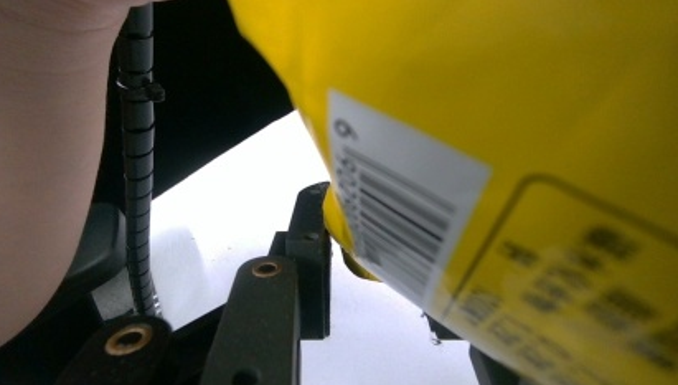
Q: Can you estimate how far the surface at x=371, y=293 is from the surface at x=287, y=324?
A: 173 mm.
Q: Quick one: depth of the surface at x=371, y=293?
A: 226 mm.
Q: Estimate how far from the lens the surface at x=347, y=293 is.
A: 232 mm.
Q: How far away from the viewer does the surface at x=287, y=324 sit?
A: 61 mm.
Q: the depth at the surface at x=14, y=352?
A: 260 mm.
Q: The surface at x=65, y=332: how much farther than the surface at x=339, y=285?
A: 41 mm.
